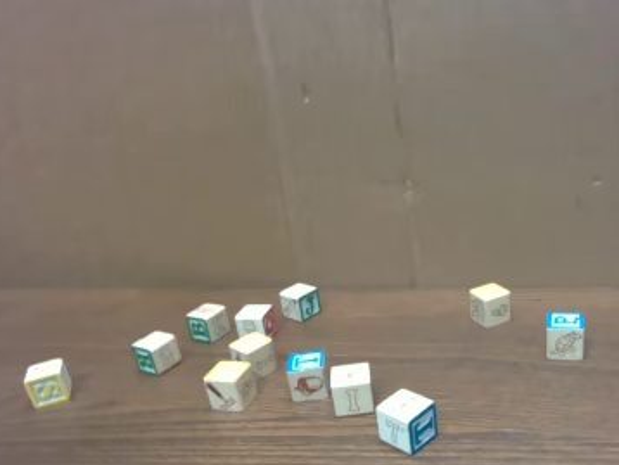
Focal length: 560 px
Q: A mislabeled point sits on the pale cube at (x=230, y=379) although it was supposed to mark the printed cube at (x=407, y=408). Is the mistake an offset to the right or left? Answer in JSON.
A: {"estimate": "left"}
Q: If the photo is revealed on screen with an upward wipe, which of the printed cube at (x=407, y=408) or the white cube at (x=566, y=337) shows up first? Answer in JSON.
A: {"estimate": "the printed cube"}
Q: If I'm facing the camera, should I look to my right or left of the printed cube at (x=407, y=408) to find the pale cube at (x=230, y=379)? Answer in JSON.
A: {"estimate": "right"}
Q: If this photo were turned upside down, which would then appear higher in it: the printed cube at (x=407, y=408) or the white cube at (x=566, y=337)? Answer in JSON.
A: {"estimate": "the printed cube"}
